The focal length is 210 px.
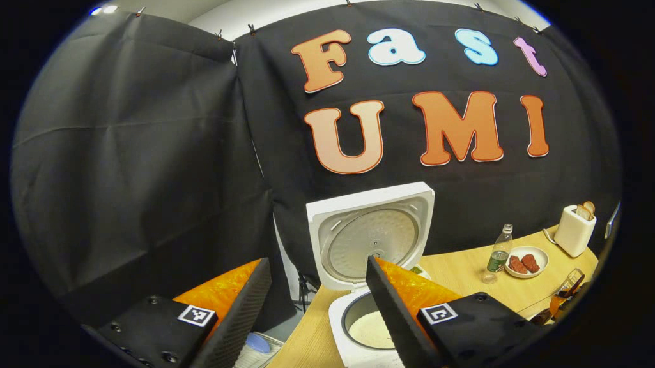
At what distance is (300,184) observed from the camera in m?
0.963

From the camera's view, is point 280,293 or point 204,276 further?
point 280,293

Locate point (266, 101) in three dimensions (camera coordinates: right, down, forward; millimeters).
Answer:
(-289, -457, 880)

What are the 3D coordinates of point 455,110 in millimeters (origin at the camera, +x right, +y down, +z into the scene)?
(469, -294, 587)

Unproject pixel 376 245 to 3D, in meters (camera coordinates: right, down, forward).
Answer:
(0.096, 0.134, 0.371)

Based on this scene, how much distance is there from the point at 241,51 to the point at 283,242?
1264 mm

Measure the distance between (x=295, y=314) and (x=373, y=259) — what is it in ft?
5.308

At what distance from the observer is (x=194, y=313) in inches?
2.24

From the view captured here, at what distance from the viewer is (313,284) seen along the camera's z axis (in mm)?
1153

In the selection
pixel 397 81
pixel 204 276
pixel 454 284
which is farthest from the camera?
pixel 397 81

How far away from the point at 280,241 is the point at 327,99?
0.855 meters

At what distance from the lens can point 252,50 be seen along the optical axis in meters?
0.835

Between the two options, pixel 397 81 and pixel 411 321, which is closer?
pixel 411 321

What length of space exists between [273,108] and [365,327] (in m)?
1.010

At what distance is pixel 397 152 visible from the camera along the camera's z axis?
0.720 metres

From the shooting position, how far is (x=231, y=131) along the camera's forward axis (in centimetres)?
79.9

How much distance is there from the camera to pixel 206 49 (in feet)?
2.117

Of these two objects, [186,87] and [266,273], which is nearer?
[266,273]

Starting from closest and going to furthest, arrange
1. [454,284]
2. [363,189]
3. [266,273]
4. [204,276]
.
[266,273] < [454,284] < [204,276] < [363,189]

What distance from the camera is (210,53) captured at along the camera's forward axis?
0.681 m

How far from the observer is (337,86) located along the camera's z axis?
2.440 ft

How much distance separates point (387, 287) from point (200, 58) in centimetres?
107.5

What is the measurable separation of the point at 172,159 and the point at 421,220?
696mm
